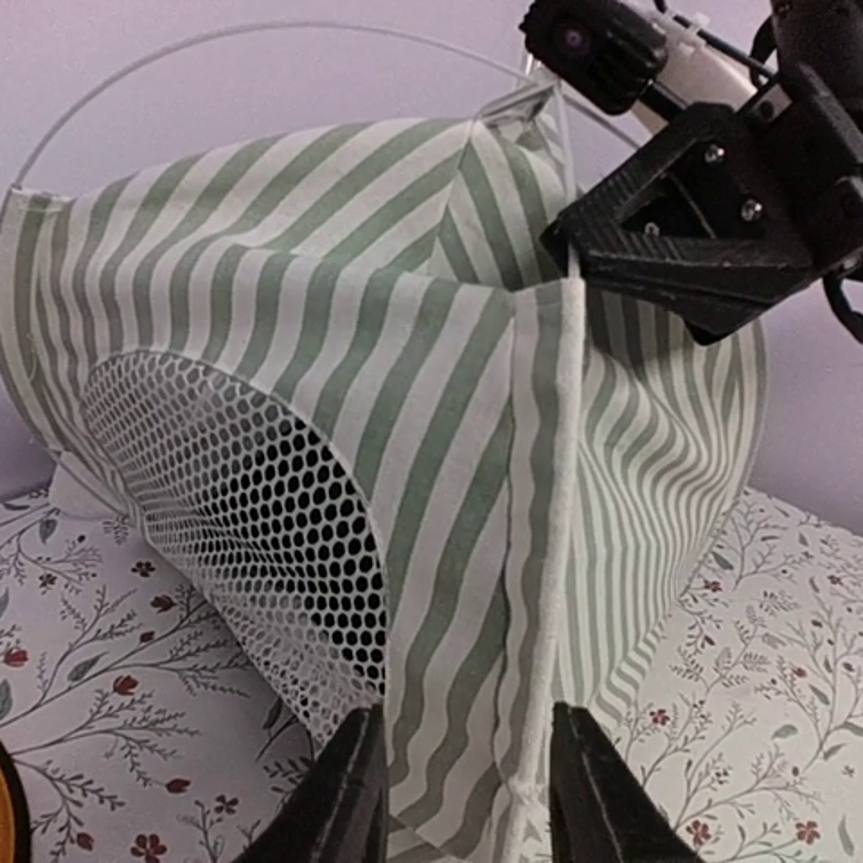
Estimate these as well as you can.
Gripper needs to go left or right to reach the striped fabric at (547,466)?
Right!
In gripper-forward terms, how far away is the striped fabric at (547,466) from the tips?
6.1 cm in the pointing direction.
